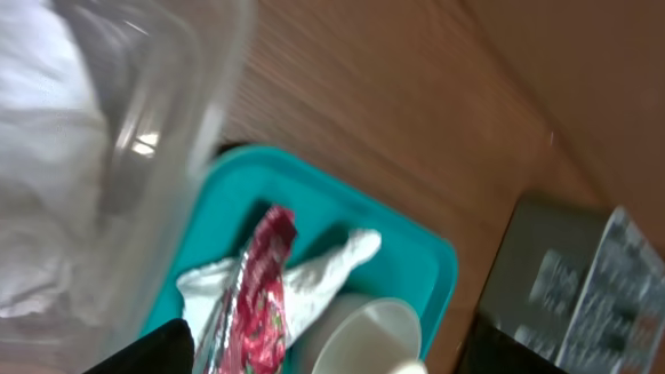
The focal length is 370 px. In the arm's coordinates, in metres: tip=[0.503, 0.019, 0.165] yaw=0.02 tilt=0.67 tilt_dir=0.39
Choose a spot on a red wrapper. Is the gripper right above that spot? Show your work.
Red wrapper: pixel (243, 347)
Going straight down, the gripper lands at: (171, 212)
Error right in the picture ≈ 0.036 m
Error up in the picture ≈ -0.097 m
Picture right, in the arm's axes = (cos(yaw), sin(yaw)) = (cos(0.02), sin(0.02)) = (1.000, 0.020)
Picture up, in the arm's axes = (-sin(yaw), cos(yaw)) = (-0.020, 1.000)
Move = error right × picture right + error up × picture up = 0.036 × (1.000, 0.020) + (-0.097) × (-0.020, 1.000) = (0.038, -0.096) m
New position = tip + move = (0.503, 0.019) + (0.038, -0.096) = (0.541, -0.077) m
Length of the move = √(0.038² + (-0.096)²) = 0.103 m
Lined up (within 0.02 m)? 0.103 ≥ 0.02, so no
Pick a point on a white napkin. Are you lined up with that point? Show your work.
White napkin: pixel (314, 279)
Going straight down, the gripper lands at: (171, 212)
Error right in the picture ≈ 0.093 m
Error up in the picture ≈ -0.061 m
Picture right, in the arm's axes = (cos(yaw), sin(yaw)) = (cos(0.02), sin(0.02)) = (1.000, 0.020)
Picture up, in the arm's axes = (-sin(yaw), cos(yaw)) = (-0.020, 1.000)
Move = error right × picture right + error up × picture up = 0.093 × (1.000, 0.020) + (-0.061) × (-0.020, 1.000) = (0.094, -0.059) m
New position = tip + move = (0.503, 0.019) + (0.094, -0.059) = (0.597, -0.040) m
Length of the move = √(0.094² + (-0.059)²) = 0.111 m
Lined up (within 0.02 m)? 0.111 ≥ 0.02, so no
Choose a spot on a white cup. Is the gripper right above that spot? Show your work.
White cup: pixel (360, 373)
Going straight down, the gripper lands at: (171, 212)
Error right in the picture ≈ 0.101 m
Error up in the picture ≈ -0.116 m
Picture right, in the arm's axes = (cos(yaw), sin(yaw)) = (cos(0.02), sin(0.02)) = (1.000, 0.020)
Picture up, in the arm's axes = (-sin(yaw), cos(yaw)) = (-0.020, 1.000)
Move = error right × picture right + error up × picture up = 0.101 × (1.000, 0.020) + (-0.116) × (-0.020, 1.000) = (0.103, -0.114) m
New position = tip + move = (0.503, 0.019) + (0.103, -0.114) = (0.606, -0.095) m
Length of the move = √(0.103² + (-0.114)²) = 0.154 m
Lined up (within 0.02 m)? 0.154 ≥ 0.02, so no
